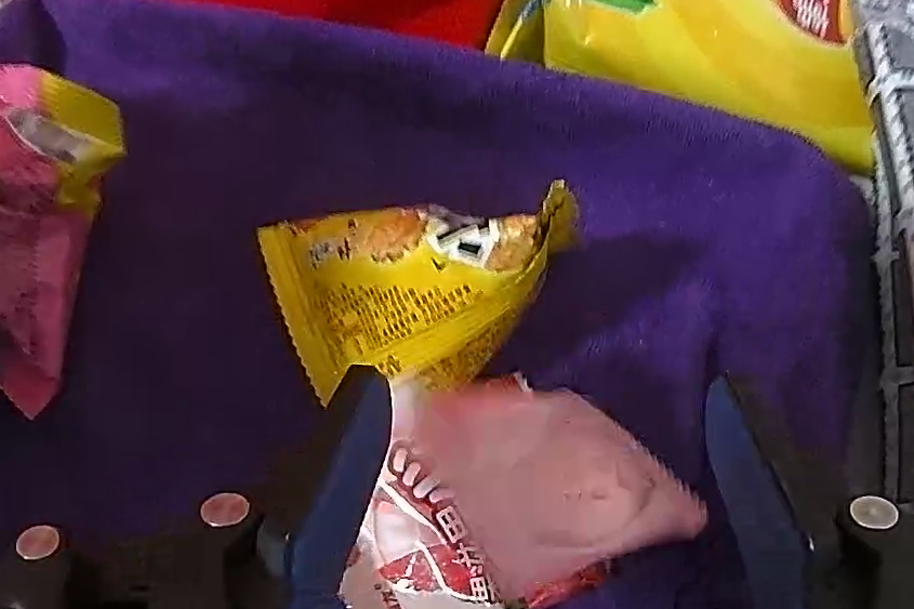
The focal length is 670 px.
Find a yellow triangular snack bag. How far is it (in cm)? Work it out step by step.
Position in the image: (407, 298)
Opposite edges: (414, 208), (440, 388)
Size in pixels = √((440 - 414)² + (388 - 208)²) = 182 px
True size ≈ 4.2 cm
Depth = focal length × true size / size in pixels = 670 × 4.2 / 182 = 15.5 cm
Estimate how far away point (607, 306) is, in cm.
19.0
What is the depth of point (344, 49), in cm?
20.5
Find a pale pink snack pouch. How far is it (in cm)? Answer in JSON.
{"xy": [558, 492], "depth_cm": 14.0}
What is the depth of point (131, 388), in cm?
16.7
